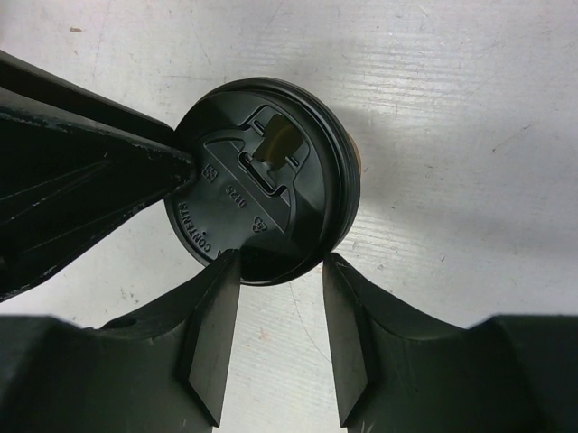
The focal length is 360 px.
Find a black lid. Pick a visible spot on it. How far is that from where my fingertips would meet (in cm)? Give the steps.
Where the fingertips would meet: pixel (280, 260), depth ~ 14.9 cm
Black lid: pixel (274, 196), depth ~ 14.1 cm
Ahead = object depth - fingertip depth = 14.1 - 14.9 = -0.8 cm
Right of the fingertips ~ -0.2 cm
Down from the fingertips ~ -2.6 cm
Total distance = sqrt(ahead**2 + right**2 + down**2) = sqrt((-0.8)**2 + (-0.2)**2 + (-2.6)**2) = 2.7 cm
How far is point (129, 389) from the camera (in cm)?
5.4
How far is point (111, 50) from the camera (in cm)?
27.8
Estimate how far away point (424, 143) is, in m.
0.207
